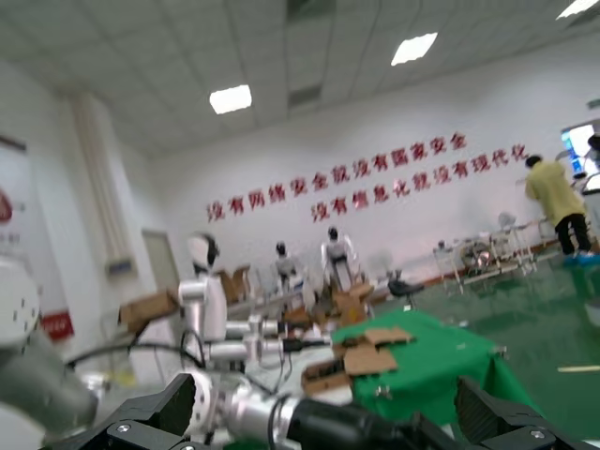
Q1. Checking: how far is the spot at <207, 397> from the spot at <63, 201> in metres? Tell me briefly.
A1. ~4.02 meters

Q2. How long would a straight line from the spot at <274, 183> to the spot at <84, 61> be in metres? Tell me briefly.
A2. 3.23 meters

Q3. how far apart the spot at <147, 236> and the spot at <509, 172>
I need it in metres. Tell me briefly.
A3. roughly 5.77 meters

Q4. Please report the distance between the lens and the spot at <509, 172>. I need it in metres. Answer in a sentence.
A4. It's 5.90 meters away.

